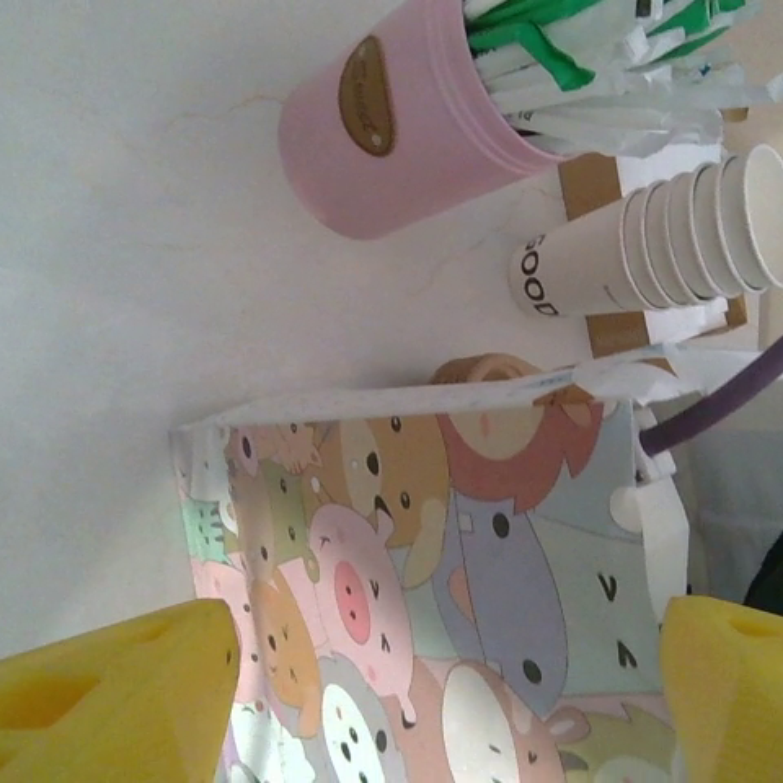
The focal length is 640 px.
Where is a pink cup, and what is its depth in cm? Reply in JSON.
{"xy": [395, 137], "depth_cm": 31.4}
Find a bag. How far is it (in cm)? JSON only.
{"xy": [446, 566], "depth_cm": 15.7}
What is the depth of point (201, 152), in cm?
34.7
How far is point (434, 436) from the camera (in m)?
0.158
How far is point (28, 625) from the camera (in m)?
0.278
